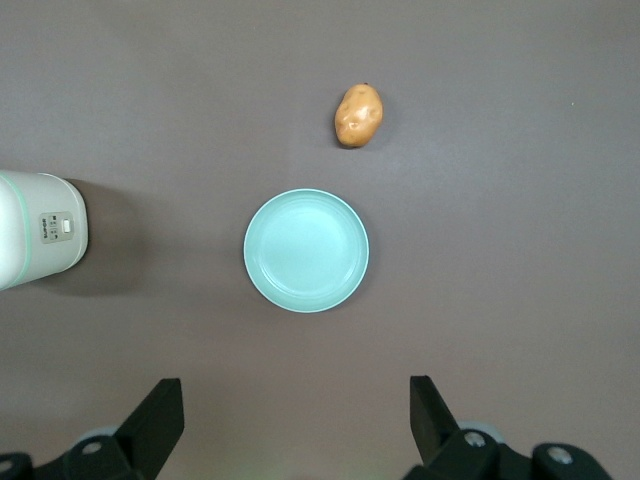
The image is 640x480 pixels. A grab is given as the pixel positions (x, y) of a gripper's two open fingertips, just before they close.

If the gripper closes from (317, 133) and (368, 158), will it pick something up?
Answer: No

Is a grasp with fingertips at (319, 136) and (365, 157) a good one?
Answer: No

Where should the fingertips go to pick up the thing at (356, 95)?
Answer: [[328, 116], [387, 117]]

